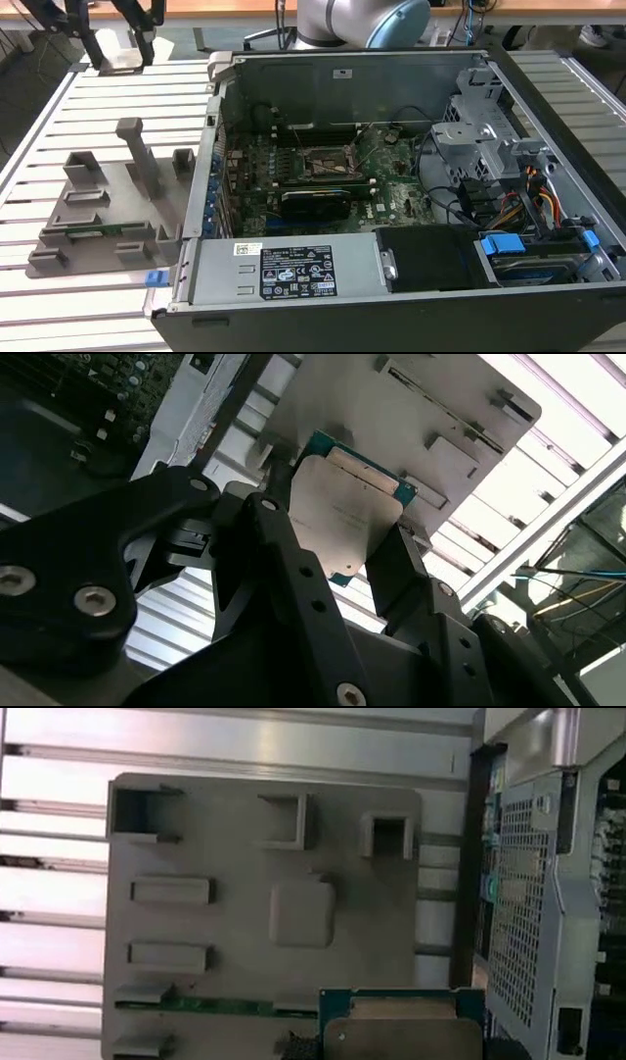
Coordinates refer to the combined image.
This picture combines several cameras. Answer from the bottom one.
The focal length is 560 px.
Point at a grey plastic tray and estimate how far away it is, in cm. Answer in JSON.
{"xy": [259, 924], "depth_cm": 39.2}
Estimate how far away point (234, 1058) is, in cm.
39.3
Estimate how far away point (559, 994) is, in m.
0.233
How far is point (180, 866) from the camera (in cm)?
39.0
